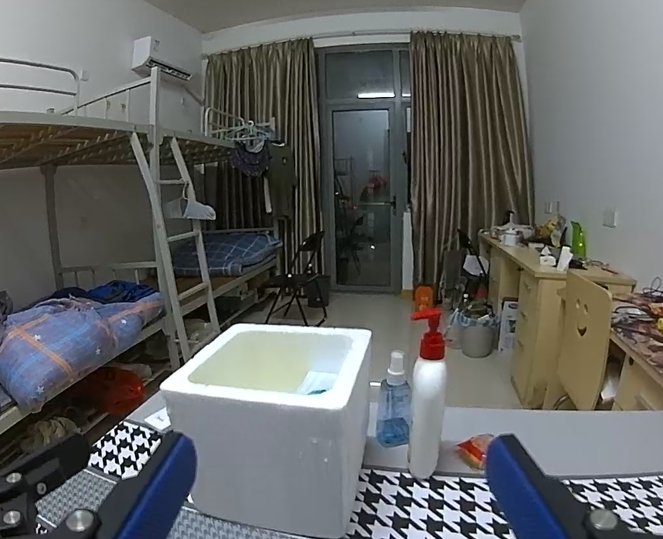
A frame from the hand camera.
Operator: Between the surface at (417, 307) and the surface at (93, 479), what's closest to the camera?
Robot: the surface at (93, 479)
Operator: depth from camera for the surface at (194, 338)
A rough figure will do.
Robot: about 8 feet
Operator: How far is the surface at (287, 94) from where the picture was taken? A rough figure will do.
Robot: about 13 feet
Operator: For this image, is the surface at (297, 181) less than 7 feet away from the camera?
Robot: no
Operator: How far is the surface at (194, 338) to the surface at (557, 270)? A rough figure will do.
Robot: about 7 feet
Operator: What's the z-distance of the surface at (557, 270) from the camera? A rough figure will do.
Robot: about 6 feet
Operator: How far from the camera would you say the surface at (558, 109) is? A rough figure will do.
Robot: about 9 feet
